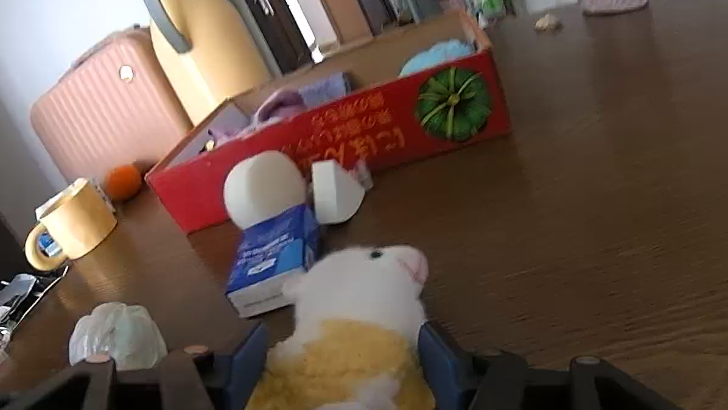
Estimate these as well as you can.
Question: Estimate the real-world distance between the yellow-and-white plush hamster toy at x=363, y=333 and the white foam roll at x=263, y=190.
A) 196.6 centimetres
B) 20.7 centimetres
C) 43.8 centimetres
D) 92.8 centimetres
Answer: B)

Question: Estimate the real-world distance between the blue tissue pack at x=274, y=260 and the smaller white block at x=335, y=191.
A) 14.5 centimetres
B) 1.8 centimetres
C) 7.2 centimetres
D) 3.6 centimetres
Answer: C)

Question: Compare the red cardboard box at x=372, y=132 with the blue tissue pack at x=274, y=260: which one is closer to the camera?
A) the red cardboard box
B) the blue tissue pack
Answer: B)

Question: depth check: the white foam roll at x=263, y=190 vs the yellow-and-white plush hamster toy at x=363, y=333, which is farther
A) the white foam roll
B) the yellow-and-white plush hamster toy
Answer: A)

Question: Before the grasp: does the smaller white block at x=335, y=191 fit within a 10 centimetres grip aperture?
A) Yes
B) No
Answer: A)

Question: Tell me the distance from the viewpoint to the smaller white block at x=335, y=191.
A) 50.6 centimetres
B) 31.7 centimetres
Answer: B)

